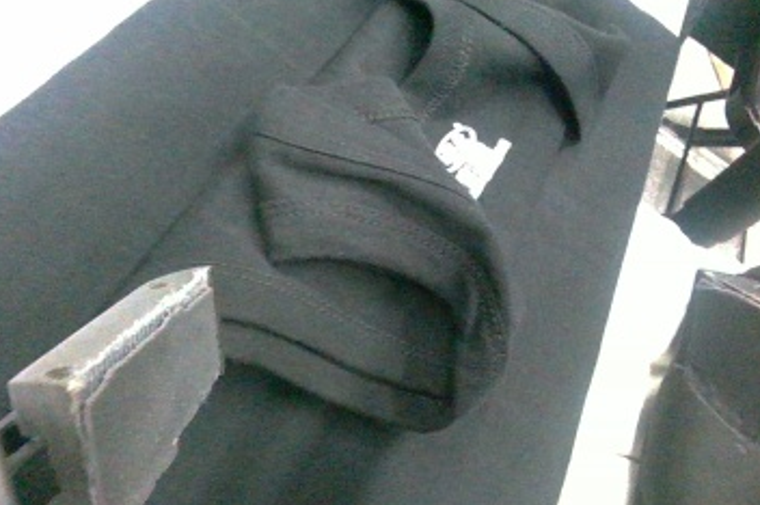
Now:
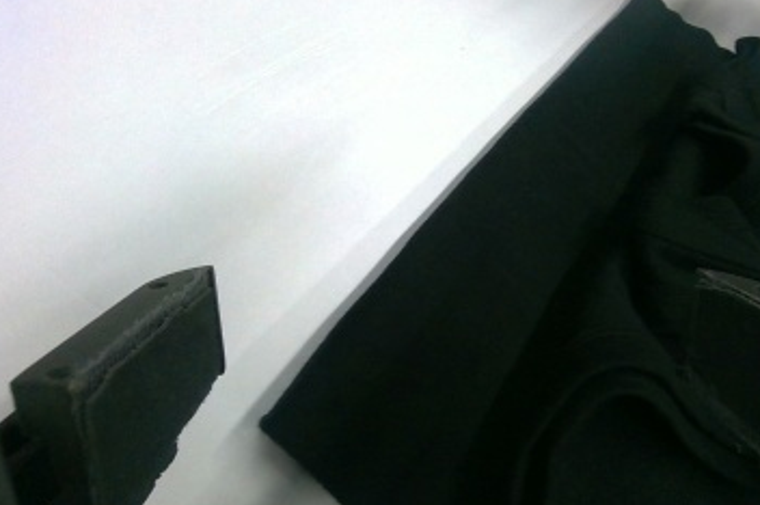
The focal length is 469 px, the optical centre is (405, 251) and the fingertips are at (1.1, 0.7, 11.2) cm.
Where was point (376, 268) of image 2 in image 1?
out of view
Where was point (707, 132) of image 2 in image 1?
out of view
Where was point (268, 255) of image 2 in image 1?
out of view
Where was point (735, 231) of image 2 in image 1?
[387, 121]
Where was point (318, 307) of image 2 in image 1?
out of view
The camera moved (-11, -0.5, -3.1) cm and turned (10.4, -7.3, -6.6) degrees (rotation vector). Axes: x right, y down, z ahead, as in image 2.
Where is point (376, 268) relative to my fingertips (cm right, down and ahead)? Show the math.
Same point in image 1: out of view, so can't triangulate
Depth ~ 16.9 cm
Right of the camera = (x - centre x) * depth / focal length = (376 - 405) * 16.9 / 469 = -1.0 cm
Down from the camera = (y - centre y) * depth / focal length = (268 - 251) * 16.9 / 469 = 0.6 cm
From the fingertips = (right, down, depth) - fingertips = (-1.0, 0.6, 16.9) - (1.1, 0.7, 11.2) = (-2.1, -0.1, 5.7) cm
Is that point where the fingertips would close? no
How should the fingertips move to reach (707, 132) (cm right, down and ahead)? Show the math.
Same point in image 1: out of view, so can't triangulate
Depth ~ 21.9 cm
Right of the camera = (x - centre x) * depth / focal length = (707 - 405) * 21.9 / 469 = 14.1 cm
Down from the camera = (y - centre y) * depth / focal length = (132 - 251) * 21.9 / 469 = -5.6 cm
From the fingertips = (right, down, depth) - fingertips = (14.1, -5.6, 21.9) - (1.1, 0.7, 11.2) = (13.0, -6.3, 10.7) cm
Is that point where the fingertips would close? no
